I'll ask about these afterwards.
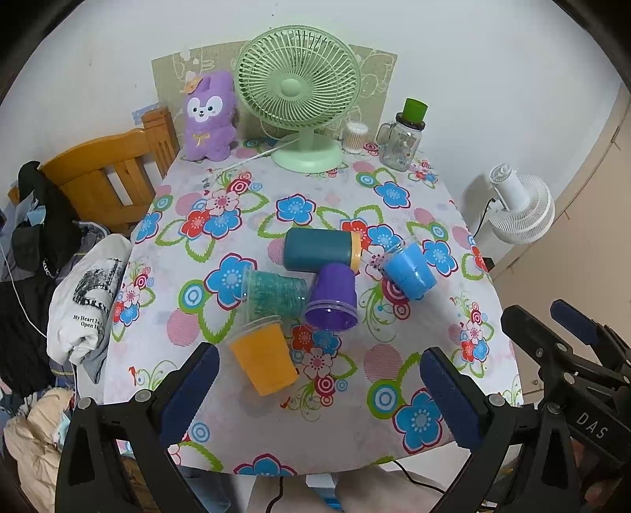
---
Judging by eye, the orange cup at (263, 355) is ten inches from the camera.
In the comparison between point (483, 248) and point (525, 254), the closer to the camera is point (525, 254).
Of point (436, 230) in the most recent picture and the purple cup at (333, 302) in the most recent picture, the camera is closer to the purple cup at (333, 302) in the most recent picture.
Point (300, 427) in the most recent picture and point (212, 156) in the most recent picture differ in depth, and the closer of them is point (300, 427) in the most recent picture.
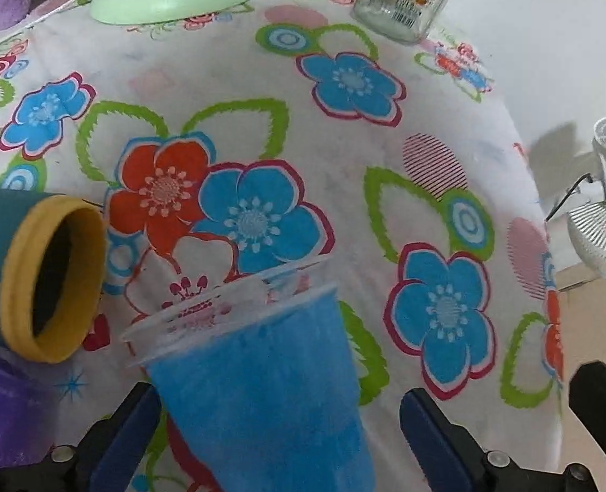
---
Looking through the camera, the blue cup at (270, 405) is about three inches away.
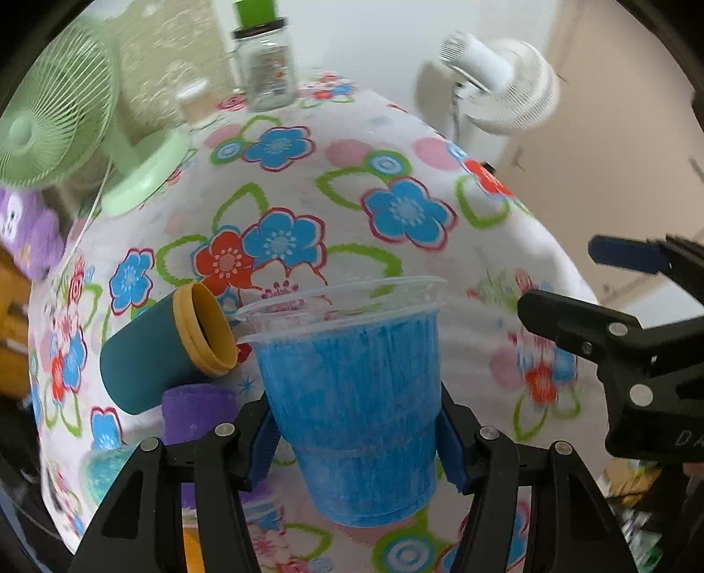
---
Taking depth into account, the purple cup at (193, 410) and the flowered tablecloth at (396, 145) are twelve inches apart.
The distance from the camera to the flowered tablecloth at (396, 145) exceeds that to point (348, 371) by eight inches.
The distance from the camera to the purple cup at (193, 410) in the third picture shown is five inches.
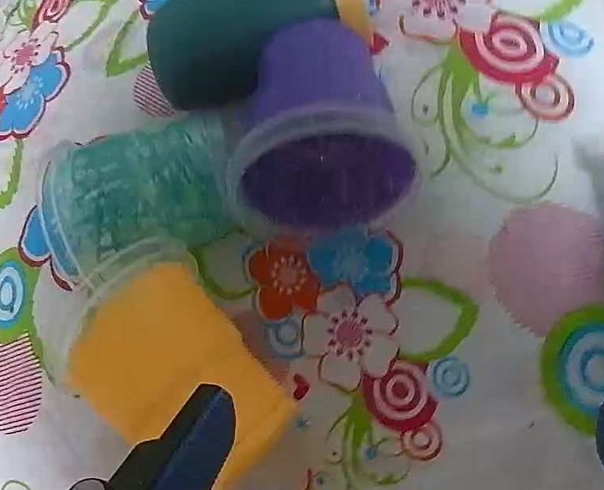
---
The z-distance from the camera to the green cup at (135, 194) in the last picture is seven inches.
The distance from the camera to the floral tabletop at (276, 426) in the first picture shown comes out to ten inches.
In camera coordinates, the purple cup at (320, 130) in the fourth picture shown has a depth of six inches.
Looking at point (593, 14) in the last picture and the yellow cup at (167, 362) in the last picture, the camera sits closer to the yellow cup at (167, 362) in the last picture.
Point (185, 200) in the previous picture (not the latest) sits ten inches from the camera.
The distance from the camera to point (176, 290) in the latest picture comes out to seven inches.
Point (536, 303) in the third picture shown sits three inches from the camera.
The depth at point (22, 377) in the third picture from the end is three inches.
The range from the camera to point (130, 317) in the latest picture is six inches.
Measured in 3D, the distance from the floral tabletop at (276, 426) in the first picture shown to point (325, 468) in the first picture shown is three inches.
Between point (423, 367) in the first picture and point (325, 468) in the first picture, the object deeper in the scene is point (325, 468) in the first picture.
